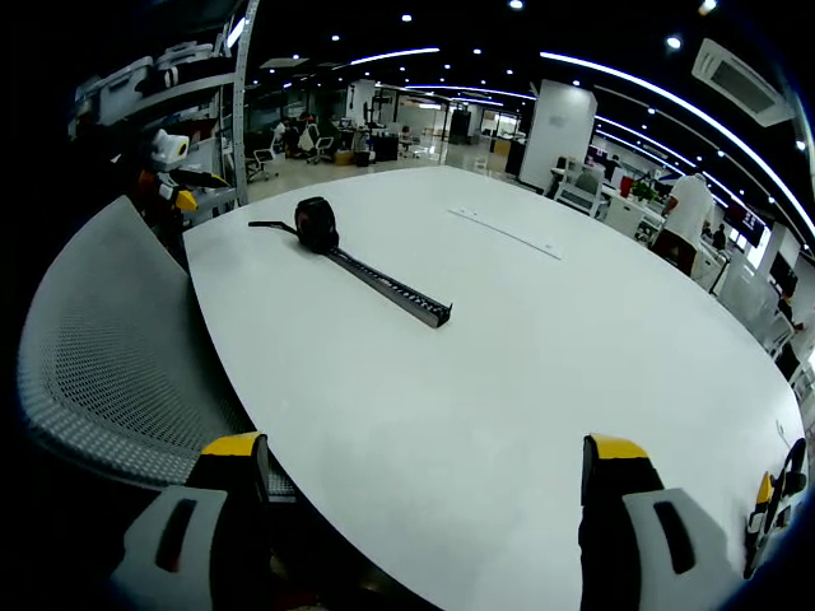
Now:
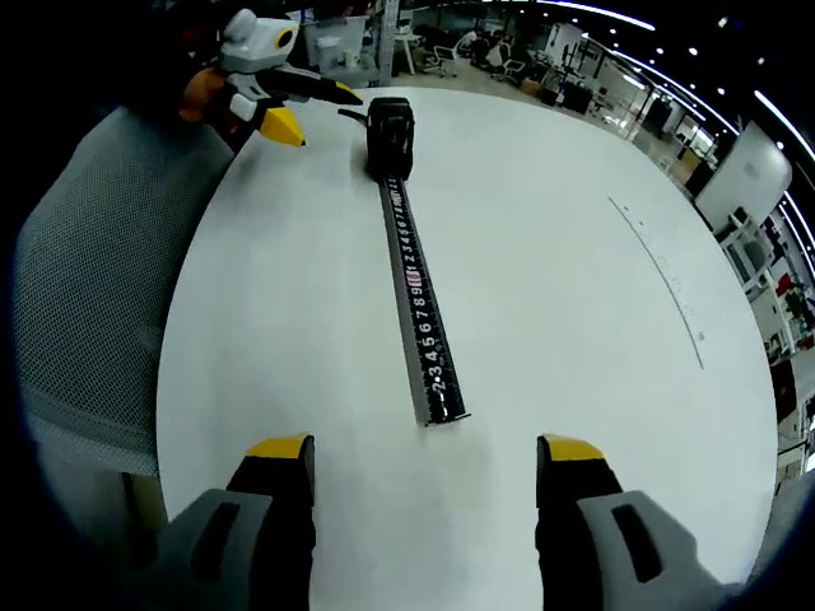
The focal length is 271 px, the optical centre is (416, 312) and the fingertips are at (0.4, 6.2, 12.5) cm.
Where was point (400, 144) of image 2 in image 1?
[327, 228]
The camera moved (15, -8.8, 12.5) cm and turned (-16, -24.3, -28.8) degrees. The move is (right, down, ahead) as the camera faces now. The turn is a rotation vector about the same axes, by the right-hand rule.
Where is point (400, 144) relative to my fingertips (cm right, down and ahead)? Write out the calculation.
Same point in image 1: (327, 228)
Lens distortion: large, but it has little effect on this depth
Without the rotation = (327, 228) rotated by (16, 24.3, 28.8) degrees = (516, 130)
Shift in x = 516 - 400 = 116 px
Pixels from centre = 516 - 416 = 100 px
Depth = (focal length · move right - pixels from centre · move ahead) / shift = (271 · 15 - 100 · 12.5) / 116 = (4065 - 1250) / 116 = 2815 / 116 = 24.3 cm
Right of the camera ≈ -1.7 cm
Down from the camera ≈ -17.6 cm
Offset = (right, down, depth) - fingertips = (-1.7, -17.6, 24.3) - (0.4, 6.2, 12.5) = (-2.1, -23.8, 11.8) cm
Between the fingers? no
